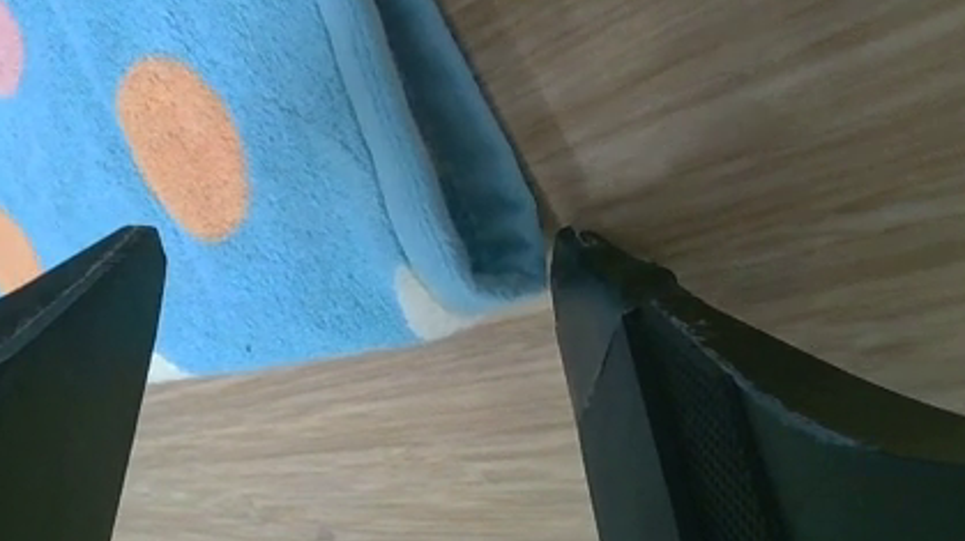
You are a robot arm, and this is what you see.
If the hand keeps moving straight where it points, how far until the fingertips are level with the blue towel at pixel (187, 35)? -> 2.2 in
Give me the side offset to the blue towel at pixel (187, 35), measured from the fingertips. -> left 1.4 in
